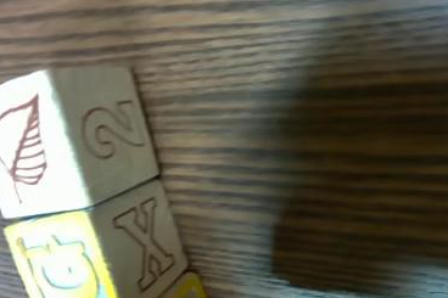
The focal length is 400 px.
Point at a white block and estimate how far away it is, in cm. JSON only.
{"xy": [57, 121], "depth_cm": 8.2}
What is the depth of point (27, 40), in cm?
11.6
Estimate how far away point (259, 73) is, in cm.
9.4
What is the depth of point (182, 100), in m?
0.10
